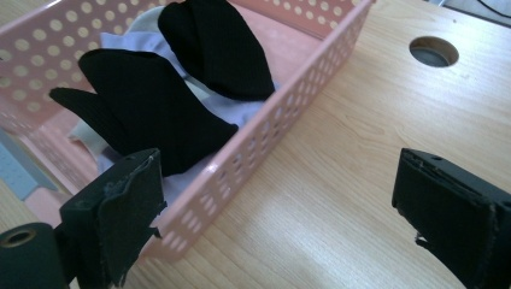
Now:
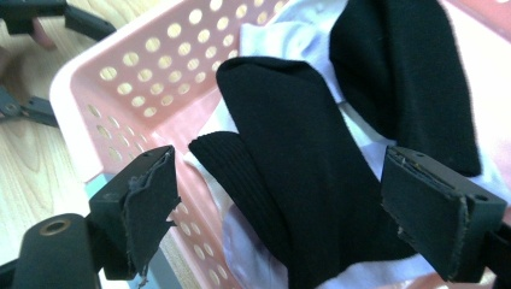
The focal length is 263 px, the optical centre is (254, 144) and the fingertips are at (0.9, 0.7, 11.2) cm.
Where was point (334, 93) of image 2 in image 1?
[179, 71]
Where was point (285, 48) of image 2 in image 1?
[139, 48]
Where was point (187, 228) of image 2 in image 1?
[62, 166]
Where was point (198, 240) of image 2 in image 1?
[70, 172]
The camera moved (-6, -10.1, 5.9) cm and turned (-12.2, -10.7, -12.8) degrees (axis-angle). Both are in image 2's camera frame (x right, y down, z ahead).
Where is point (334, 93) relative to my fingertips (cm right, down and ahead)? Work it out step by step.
Match in image 1: (179, 71)
Lens distortion: small
With the camera's turn undone = (179, 71) rotated by (12.2, 10.7, 12.8) degrees = (251, -1)
Shift in y = -1 - 93 = -94 px
Pixels from centre = -1 - 144 = -145 px
Depth = (focal length * move down - pixels from centre * move ahead) / shift = (263 * (-10.1) - (-145) * 5.9) / (-94) = (-2656.3 - (-855.5)) / (-94) = -1800.8 / (-94) = 19.2 cm
Right of the camera = (x - centre x) * depth / focal length = (334 - 254) * 19.2 / 263 = 5.8 cm
Down from the camera = (y - centre y) * depth / focal length = (93 - 144) * 19.2 / 263 = -3.7 cm
Offset = (right, down, depth) - fingertips = (5.8, -3.7, 19.2) - (0.9, 0.7, 11.2) = (4.9, -4.4, 8.0) cm
Between the fingers? no
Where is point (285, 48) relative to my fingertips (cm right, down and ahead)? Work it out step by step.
Match in image 1: (139, 48)
Lens distortion: small
With the camera's turn undone = (139, 48) rotated by (12.2, 10.7, 12.8) degrees = (215, -34)
Shift in y = -34 - 48 = -82 px
Pixels from centre = -34 - 144 = -178 px
Depth = (focal length * move down - pixels from centre * move ahead) / shift = (263 * (-10.1) - (-178) * 5.9) / (-82) = (-2656.3 - (-1050.2)) / (-82) = -1606.1 / (-82) = 19.6 cm
Right of the camera = (x - centre x) * depth / focal length = (285 - 254) * 19.6 / 263 = 2.3 cm
Down from the camera = (y - centre y) * depth / focal length = (48 - 144) * 19.6 / 263 = -7.2 cm
Offset = (right, down, depth) - fingertips = (2.3, -7.2, 19.6) - (0.9, 0.7, 11.2) = (1.4, -7.9, 8.4) cm
Between the fingers? no
